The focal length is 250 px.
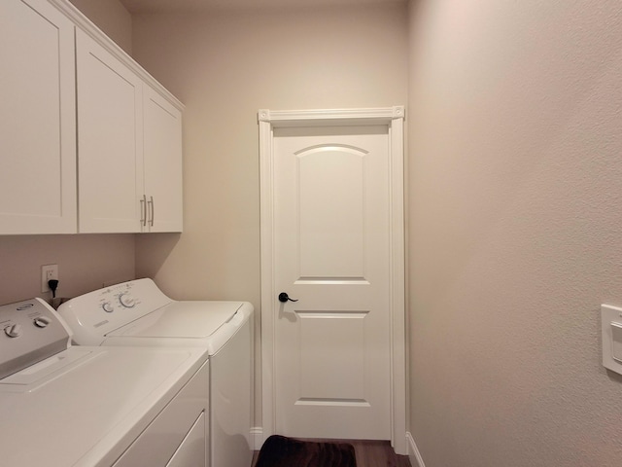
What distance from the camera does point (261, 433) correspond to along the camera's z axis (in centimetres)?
167

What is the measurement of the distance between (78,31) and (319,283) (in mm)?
1663

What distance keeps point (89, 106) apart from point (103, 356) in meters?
0.99

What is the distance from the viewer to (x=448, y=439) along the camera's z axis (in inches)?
44.0

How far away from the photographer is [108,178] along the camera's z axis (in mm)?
1105

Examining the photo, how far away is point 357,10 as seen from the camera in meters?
1.64

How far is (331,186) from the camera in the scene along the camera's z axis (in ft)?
5.64

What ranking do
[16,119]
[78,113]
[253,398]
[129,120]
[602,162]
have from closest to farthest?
[602,162], [16,119], [78,113], [129,120], [253,398]

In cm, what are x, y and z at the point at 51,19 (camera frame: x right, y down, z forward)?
(-91, -75, 87)

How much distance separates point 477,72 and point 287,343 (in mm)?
1760

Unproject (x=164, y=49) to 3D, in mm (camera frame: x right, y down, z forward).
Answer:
(-1015, -1278, 1722)

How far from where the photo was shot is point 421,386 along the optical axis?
147 cm

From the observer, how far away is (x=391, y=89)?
1.65 m

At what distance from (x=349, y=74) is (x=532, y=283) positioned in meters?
1.60

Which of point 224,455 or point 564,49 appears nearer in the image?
point 564,49

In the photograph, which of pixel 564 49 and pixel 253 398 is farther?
pixel 253 398

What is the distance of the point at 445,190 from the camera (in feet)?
3.77

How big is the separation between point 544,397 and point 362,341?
116 cm

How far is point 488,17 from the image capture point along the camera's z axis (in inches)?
32.7

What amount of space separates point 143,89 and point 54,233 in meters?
0.87

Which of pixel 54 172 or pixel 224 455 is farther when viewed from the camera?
pixel 224 455

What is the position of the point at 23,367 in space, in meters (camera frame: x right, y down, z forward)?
(-0.96, 0.45, 0.83)

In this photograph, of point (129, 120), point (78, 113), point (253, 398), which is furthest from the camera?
point (253, 398)
